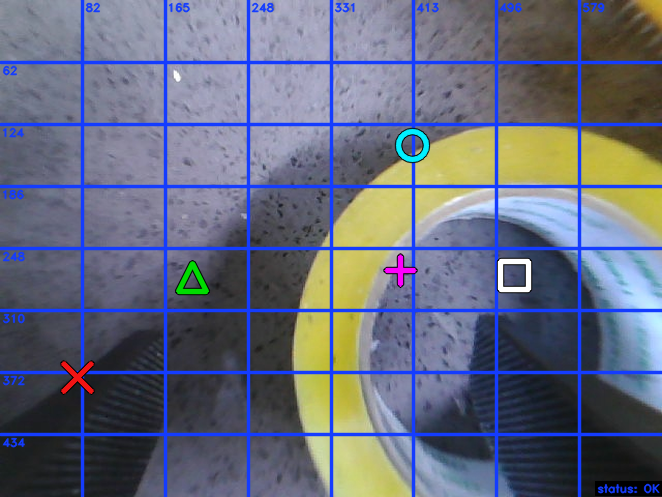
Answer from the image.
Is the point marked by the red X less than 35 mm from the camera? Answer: No
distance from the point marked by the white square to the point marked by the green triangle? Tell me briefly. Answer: Approximately 109 mm.
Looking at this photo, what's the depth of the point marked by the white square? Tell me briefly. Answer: Around 172 mm.
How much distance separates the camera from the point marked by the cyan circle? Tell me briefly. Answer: 178 mm from the camera.
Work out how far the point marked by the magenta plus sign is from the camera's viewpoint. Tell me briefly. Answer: Around 175 mm.
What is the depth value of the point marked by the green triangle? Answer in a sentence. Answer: Its depth is about 174 mm.
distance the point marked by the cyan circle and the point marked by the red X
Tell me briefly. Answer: 128 mm
